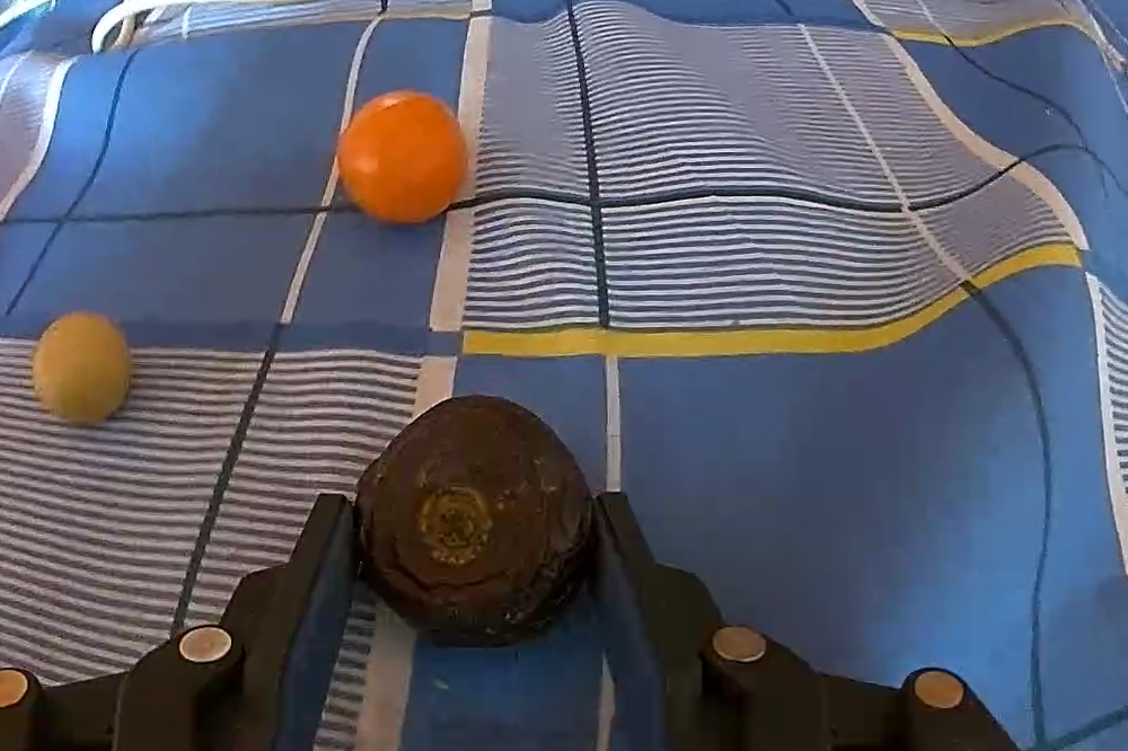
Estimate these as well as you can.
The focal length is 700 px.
Question: Which is the smaller physical object here, the tan round fruit near (79, 361) or the dark brown round fruit near (474, 509)?
Answer: The tan round fruit

Question: Toward the dark brown round fruit near (474, 509): must the blue checked cloth near (950, 316) shift left or right in the frame?
Answer: Left

Question: Imagine someone sliding the blue checked cloth near (950, 316) over to the tan round fruit near (79, 361). Right or left, in the image?
Answer: Left

Question: With respect to the picture, does the dark brown round fruit near (474, 509) head down or up to reach the tan round fruit near (79, 361)?
Answer: Up

